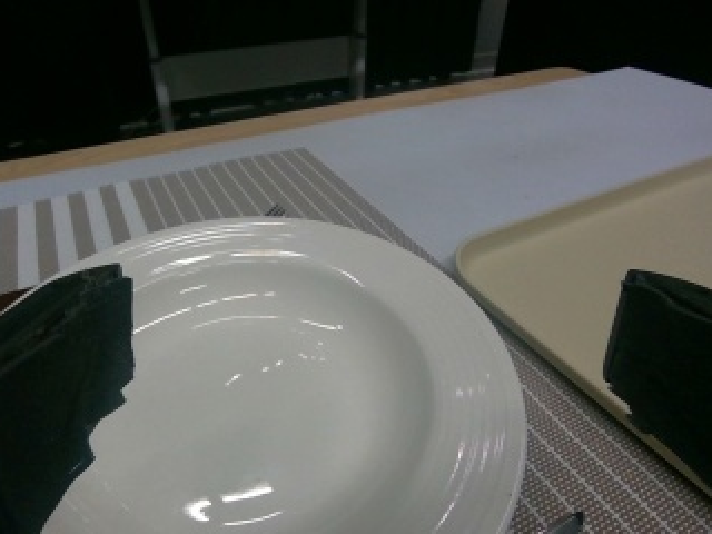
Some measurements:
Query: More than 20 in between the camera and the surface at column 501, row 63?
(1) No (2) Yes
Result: (2)
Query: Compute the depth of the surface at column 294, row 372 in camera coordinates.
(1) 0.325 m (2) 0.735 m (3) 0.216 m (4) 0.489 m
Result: (3)
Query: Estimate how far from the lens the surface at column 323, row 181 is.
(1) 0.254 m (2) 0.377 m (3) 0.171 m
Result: (2)
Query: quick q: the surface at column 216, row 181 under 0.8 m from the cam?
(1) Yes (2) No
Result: (1)
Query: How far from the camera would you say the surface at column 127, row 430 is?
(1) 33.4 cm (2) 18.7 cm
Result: (2)
